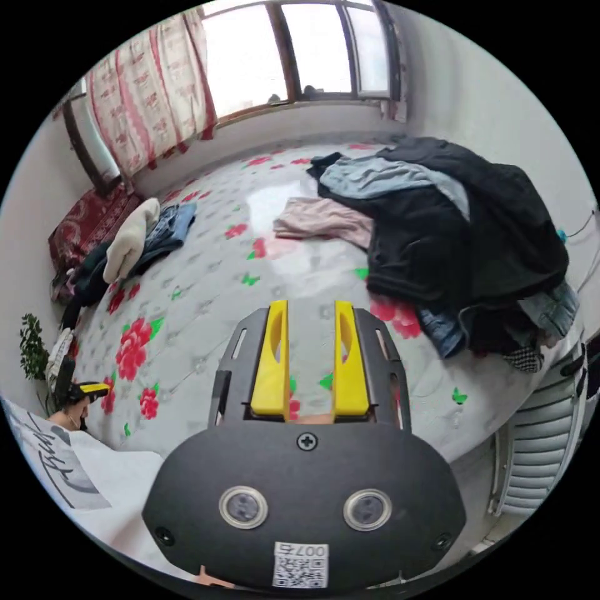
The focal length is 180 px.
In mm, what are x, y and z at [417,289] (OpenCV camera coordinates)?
(276, -40, 360)

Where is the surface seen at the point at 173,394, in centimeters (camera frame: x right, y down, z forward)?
(-32.1, 22.2, 34.4)

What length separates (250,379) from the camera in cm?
6.9

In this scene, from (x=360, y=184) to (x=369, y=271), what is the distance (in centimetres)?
38.9

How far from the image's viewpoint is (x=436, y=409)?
261 millimetres

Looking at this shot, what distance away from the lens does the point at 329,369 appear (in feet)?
1.07

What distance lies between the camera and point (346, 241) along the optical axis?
0.52 m

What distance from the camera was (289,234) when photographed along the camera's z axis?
21.99 inches

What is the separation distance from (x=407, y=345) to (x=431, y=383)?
0.333ft

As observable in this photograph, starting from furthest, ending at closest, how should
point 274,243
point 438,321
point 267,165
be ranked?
1. point 267,165
2. point 274,243
3. point 438,321

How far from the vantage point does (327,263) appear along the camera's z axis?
0.48 metres

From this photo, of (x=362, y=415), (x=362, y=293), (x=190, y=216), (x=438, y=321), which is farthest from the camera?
(x=190, y=216)

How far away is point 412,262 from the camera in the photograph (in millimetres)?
354

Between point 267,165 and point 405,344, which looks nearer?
point 405,344

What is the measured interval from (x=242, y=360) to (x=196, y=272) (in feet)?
1.97

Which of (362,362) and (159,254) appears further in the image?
(159,254)

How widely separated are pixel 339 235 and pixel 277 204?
1.151ft

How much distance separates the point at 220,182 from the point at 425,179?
125.8 centimetres

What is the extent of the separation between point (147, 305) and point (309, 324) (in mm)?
613

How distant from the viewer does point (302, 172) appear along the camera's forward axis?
854mm

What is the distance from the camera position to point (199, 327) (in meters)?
0.44

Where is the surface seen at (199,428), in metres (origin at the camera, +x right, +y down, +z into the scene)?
(-0.225, 0.270, 0.297)

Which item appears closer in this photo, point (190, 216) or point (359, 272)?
point (359, 272)
